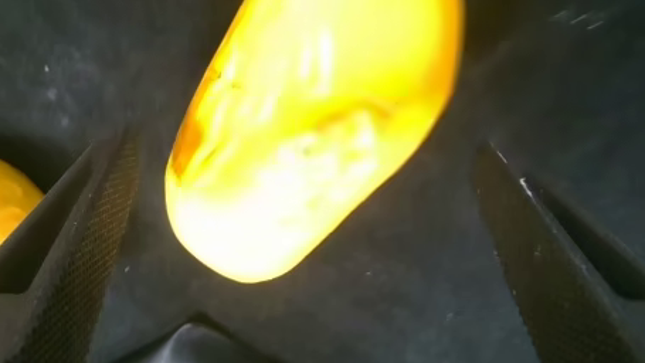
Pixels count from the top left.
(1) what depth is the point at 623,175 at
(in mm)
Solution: It's 164 mm away.
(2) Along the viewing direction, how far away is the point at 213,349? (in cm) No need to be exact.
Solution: Somewhere near 22 cm.
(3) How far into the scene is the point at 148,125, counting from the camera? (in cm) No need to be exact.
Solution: Its depth is about 16 cm.
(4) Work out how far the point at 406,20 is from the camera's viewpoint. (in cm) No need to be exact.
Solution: 10 cm, roughly.
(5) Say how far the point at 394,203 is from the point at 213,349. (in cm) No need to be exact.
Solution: About 12 cm, straight-line.
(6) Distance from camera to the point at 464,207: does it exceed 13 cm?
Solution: yes
